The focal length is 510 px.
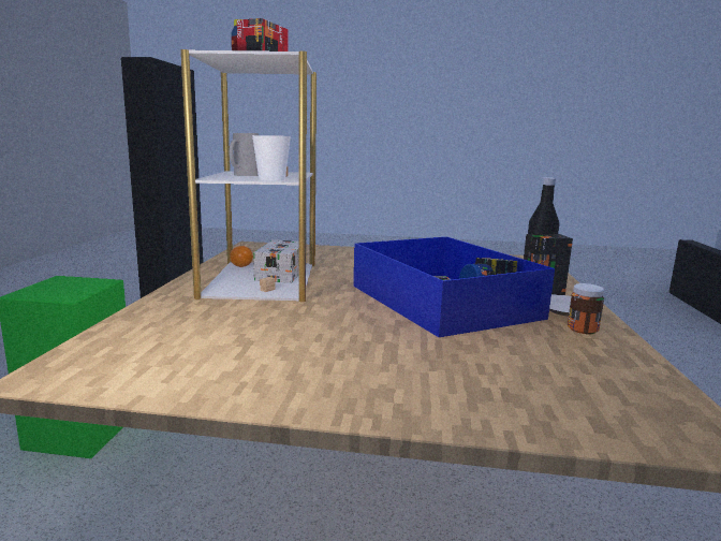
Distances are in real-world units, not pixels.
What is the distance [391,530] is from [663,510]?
2.769 feet

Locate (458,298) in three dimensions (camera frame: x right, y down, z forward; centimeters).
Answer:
(20.0, 5.8, 105.1)

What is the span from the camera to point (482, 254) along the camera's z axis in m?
1.361

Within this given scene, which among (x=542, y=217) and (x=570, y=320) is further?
(x=542, y=217)

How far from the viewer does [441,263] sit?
150.9cm

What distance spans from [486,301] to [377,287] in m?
0.292

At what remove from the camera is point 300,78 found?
111.7 cm

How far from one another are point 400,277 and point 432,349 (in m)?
0.227

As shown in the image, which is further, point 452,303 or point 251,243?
point 251,243

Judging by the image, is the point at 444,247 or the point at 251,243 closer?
the point at 444,247

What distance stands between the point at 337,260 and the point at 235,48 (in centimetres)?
71.9

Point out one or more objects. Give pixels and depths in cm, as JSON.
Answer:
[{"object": "box", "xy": [499, 265], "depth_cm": 119.7}, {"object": "cup", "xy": [271, 156], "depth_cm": 119.3}]

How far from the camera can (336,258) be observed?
1.715m

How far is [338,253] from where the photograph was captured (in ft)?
5.840

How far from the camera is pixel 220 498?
1.537 metres

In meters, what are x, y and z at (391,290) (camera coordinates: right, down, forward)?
(0.072, 0.047, 1.211)

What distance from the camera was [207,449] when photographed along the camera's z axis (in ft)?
5.827

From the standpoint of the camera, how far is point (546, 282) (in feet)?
3.787
